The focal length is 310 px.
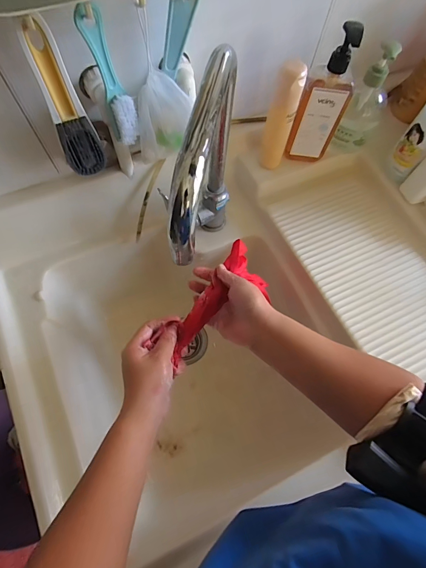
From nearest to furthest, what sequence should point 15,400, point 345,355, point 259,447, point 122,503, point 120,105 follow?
1. point 122,503
2. point 345,355
3. point 120,105
4. point 15,400
5. point 259,447

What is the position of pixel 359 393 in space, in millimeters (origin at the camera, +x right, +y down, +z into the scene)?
(148, 110, 316)

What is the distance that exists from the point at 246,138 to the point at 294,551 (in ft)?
1.885

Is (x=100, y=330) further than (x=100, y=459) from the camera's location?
Yes

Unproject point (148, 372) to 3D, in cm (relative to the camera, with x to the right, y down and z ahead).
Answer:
(-7.0, 9.7, 34.3)

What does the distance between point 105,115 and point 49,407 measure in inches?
16.12

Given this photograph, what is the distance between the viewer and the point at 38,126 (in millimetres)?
418

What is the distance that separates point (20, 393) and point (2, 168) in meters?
0.323

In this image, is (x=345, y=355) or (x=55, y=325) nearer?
(x=345, y=355)

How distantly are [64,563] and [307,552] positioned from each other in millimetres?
190

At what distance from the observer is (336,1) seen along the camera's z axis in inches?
18.05

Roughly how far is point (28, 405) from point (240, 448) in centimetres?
40.8

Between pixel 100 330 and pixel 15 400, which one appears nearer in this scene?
pixel 15 400

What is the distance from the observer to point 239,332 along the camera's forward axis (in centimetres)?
38.4

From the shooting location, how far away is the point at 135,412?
0.326m

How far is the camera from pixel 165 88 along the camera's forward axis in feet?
1.286

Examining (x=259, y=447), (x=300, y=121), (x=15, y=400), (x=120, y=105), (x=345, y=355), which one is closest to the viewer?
(x=345, y=355)

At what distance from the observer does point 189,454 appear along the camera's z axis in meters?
0.637

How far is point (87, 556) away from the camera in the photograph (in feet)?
0.838

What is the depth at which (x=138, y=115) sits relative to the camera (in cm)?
41.0

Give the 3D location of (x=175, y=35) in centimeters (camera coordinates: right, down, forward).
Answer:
(-4.3, -28.7, 36.3)

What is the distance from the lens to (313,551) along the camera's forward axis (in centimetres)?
23.6

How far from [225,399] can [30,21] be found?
2.158ft
